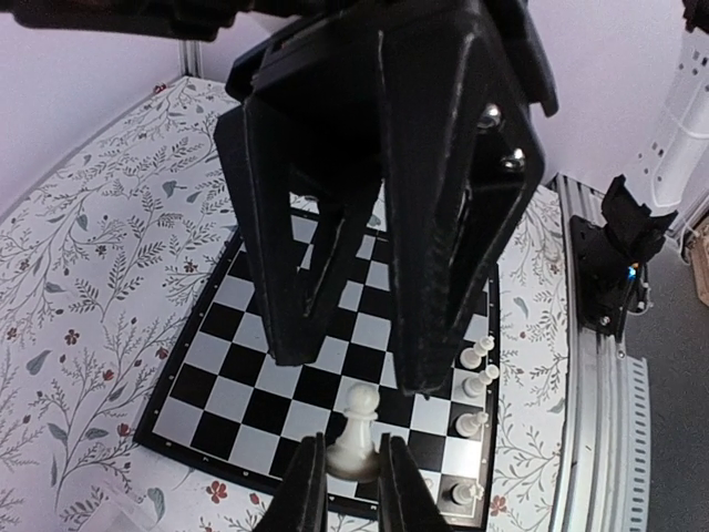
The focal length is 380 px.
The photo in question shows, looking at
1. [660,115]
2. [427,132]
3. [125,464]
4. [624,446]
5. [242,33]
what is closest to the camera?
[427,132]

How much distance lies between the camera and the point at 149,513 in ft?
0.70

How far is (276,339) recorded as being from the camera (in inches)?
4.14

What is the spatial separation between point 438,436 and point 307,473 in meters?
0.24

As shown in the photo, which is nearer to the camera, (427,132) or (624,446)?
(427,132)

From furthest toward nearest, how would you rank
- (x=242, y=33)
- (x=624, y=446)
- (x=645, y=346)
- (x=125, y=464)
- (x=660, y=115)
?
(x=242, y=33), (x=645, y=346), (x=624, y=446), (x=660, y=115), (x=125, y=464)

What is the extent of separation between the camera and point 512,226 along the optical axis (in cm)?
9.8

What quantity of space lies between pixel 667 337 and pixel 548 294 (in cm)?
21.4

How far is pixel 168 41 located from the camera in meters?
0.57

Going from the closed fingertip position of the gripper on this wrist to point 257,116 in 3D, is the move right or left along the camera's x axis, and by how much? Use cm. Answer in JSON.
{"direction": "left", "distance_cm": 2.8}

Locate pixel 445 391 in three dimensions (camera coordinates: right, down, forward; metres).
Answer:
(0.080, 0.111, 0.301)

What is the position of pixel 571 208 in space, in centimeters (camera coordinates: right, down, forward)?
(34.7, -8.2, 52.6)

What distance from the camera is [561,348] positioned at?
1.189 feet

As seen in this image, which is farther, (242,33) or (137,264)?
(242,33)

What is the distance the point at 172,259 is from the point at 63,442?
8.33 inches

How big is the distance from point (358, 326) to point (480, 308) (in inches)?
4.99

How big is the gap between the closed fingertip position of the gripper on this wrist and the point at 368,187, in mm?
95

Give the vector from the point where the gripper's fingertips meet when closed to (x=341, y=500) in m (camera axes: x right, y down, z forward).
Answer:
(-0.007, 0.122, 0.144)

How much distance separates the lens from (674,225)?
21.31 inches

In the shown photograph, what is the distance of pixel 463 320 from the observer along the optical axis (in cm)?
8.9

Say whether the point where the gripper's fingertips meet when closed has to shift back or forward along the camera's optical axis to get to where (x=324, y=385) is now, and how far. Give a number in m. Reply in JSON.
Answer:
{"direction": "forward", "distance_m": 0.198}

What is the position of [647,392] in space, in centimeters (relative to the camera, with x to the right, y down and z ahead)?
(35.1, 15.7, 33.4)

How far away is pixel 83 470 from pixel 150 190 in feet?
1.07

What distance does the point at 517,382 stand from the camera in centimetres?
33.2

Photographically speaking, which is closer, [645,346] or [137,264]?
[137,264]

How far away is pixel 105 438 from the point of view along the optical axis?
9.56 inches
